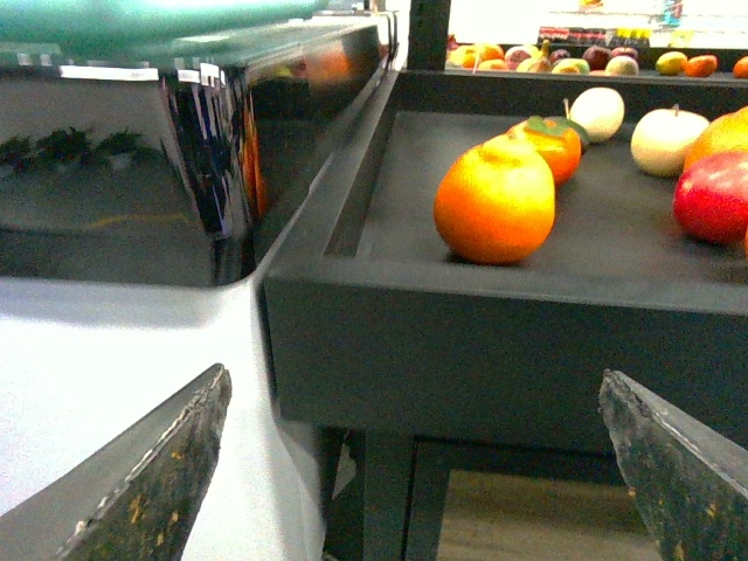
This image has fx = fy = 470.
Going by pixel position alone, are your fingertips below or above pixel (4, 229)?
Below.
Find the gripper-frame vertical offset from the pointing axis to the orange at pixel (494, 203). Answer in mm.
36mm down.
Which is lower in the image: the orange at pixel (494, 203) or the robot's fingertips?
The robot's fingertips.
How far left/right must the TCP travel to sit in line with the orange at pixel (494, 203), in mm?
70mm right.
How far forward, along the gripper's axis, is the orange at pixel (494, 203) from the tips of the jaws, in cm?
21.1cm.
